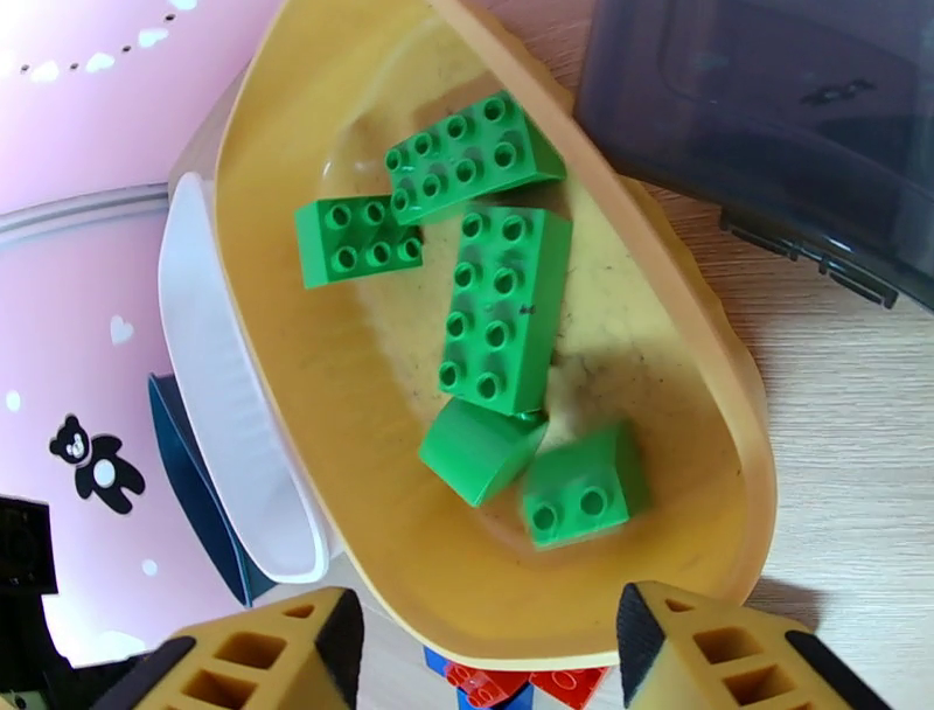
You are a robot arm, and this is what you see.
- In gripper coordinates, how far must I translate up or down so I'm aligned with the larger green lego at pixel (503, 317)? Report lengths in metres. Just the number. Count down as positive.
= -0.03
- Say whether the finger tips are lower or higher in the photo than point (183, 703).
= higher
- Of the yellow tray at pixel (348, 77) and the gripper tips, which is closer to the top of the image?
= the yellow tray at pixel (348, 77)
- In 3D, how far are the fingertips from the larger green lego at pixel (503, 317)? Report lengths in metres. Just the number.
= 0.09
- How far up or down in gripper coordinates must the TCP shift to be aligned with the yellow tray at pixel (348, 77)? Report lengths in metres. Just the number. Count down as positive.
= -0.12
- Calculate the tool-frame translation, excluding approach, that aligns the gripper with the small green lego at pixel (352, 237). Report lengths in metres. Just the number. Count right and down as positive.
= -0.05, -0.05
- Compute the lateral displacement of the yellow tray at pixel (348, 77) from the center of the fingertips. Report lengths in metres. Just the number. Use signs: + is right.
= -0.06
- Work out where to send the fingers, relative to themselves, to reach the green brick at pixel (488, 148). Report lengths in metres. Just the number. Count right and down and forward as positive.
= 0.00, -0.08, 0.10
